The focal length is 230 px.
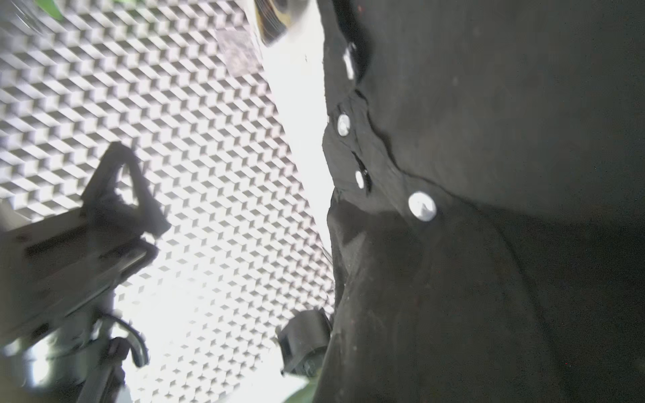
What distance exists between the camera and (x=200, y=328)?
63.7cm

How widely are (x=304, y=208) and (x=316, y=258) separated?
0.161m

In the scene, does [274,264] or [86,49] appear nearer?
[86,49]

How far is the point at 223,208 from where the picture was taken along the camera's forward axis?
1.952 feet

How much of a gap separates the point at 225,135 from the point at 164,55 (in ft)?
0.618

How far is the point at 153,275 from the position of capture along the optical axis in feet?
1.854

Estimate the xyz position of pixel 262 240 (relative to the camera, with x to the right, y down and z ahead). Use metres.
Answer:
(-0.180, 0.101, 0.648)

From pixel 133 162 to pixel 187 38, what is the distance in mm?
465

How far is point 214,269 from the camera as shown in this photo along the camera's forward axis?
0.614 m

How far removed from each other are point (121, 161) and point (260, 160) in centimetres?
43.1

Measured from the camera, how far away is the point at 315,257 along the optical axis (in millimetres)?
726

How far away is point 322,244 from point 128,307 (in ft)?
1.707

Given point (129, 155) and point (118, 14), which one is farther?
point (118, 14)

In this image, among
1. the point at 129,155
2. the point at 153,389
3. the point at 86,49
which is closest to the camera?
the point at 129,155

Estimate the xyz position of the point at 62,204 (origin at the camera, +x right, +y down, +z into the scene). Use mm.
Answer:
(-572, 2, 491)

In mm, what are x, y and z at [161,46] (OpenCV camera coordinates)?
(-353, -317, 487)

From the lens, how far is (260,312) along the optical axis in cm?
69.4

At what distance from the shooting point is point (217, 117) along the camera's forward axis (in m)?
0.554

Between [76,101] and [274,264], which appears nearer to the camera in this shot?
[76,101]

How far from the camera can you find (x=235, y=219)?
0.611 meters

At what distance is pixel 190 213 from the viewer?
567 mm

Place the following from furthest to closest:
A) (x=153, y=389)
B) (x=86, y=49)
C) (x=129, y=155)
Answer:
(x=153, y=389), (x=86, y=49), (x=129, y=155)

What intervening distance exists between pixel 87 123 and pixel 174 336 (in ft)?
1.712
